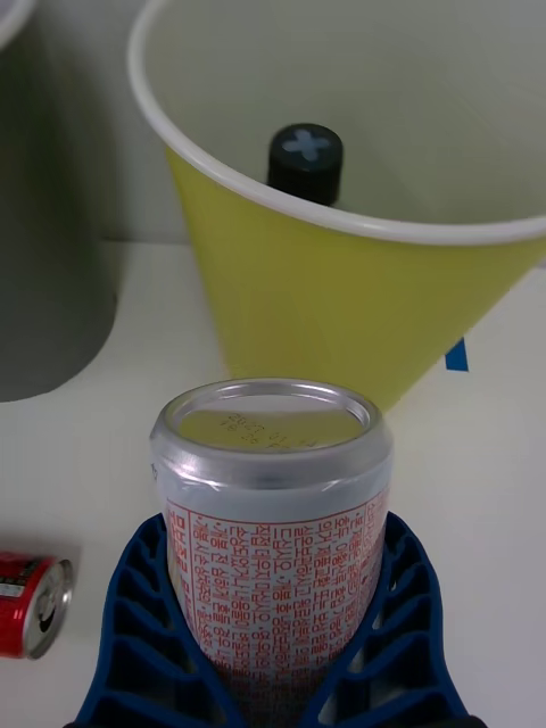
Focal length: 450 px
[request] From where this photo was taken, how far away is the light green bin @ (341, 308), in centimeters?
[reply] 17.6 centimeters
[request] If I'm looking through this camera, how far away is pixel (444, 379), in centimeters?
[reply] 37.4 centimeters
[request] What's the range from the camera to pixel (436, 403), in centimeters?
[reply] 36.2 centimeters
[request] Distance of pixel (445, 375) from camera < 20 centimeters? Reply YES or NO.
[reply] NO
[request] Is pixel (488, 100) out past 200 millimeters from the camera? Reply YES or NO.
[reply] YES
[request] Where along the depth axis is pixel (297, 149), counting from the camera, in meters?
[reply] 0.173 meters
